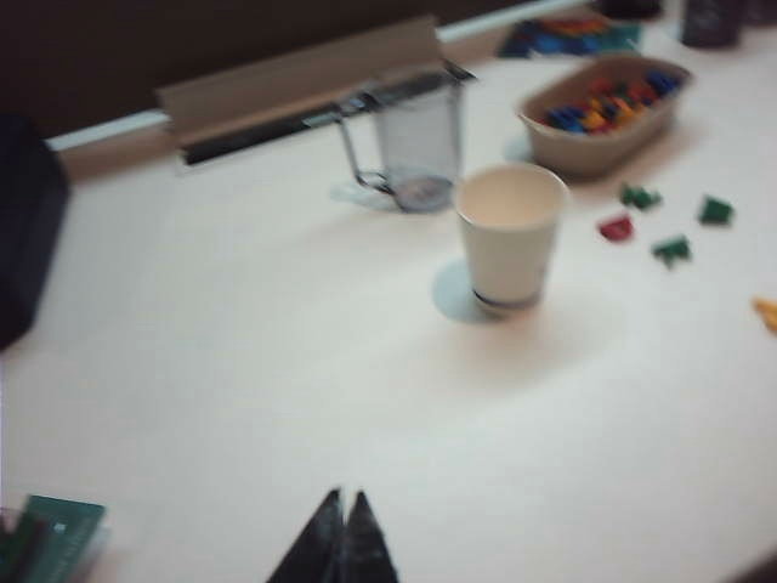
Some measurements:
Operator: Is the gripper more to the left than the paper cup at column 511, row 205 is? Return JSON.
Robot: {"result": true}
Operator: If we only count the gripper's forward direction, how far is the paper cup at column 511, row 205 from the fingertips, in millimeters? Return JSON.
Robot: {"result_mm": 314}
